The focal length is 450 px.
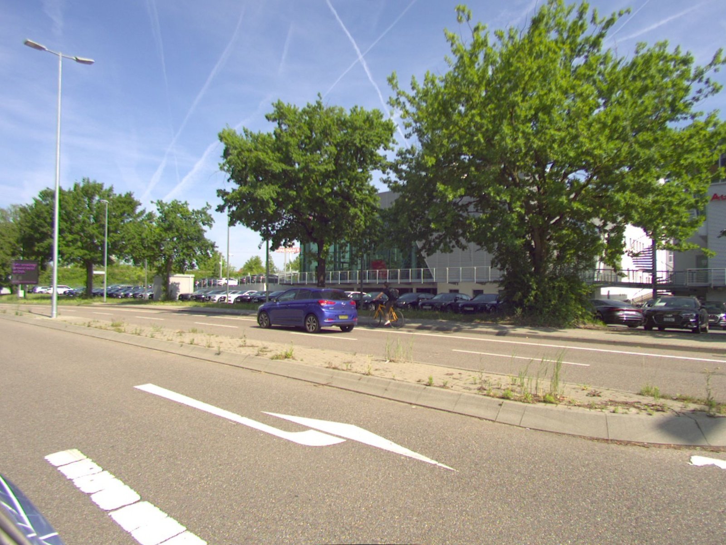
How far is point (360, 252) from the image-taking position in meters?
23.8

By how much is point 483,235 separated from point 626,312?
31.3 feet

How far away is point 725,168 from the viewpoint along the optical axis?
42.7 ft

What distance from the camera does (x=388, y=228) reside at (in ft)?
69.2

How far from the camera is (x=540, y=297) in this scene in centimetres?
1790

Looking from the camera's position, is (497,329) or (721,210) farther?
(721,210)

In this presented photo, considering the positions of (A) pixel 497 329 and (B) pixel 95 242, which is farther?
(B) pixel 95 242

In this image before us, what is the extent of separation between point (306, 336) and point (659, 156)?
11.5 m

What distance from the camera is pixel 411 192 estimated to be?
758 inches

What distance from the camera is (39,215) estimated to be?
47.9 meters

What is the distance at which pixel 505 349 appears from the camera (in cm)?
1121

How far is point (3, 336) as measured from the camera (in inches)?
530

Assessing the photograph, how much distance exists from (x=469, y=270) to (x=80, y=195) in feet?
146

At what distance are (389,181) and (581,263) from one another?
8.73 m

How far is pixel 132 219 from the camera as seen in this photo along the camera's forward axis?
56.0m

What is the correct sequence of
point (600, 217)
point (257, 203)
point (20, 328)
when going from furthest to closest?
point (257, 203) > point (600, 217) > point (20, 328)

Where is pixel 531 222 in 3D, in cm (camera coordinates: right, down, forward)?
(702, -201, 1869)

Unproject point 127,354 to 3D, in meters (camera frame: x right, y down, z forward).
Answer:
(-4.83, 1.65, 9.41)

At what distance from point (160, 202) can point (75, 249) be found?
16.5 metres

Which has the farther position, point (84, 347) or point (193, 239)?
point (193, 239)

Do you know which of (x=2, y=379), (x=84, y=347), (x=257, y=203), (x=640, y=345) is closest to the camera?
(x=2, y=379)

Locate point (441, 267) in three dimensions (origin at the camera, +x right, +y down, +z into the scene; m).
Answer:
(7.44, -0.48, 42.57)

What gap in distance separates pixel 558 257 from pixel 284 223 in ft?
55.3
